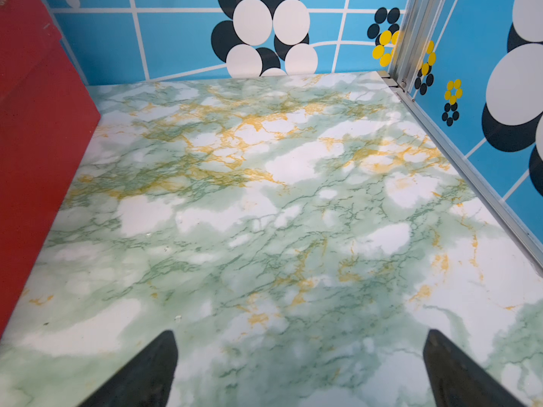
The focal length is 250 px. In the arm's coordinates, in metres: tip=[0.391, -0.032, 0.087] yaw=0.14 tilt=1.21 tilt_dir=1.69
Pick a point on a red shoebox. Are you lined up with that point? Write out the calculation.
Red shoebox: pixel (6, 115)
Going straight down, the gripper lands at: (286, 384)
Error right in the image ≈ -0.194 m
Error up in the image ≈ 0.122 m
Image right, in the arm's axes = (cos(yaw), sin(yaw)) = (cos(0.14), sin(0.14)) = (0.990, 0.140)
Image up, in the arm's axes = (-sin(yaw), cos(yaw)) = (-0.140, 0.990)
Move = error right × image right + error up × image up = -0.194 × (0.990, 0.140) + 0.122 × (-0.140, 0.990) = (-0.209, 0.094) m
New position = tip + move = (0.391, -0.032) + (-0.209, 0.094) = (0.182, 0.062) m
Distance to move = √((-0.209)² + 0.094²) = 0.229 m
Lined up (within 0.02 m)? 0.229 ≥ 0.02, so no
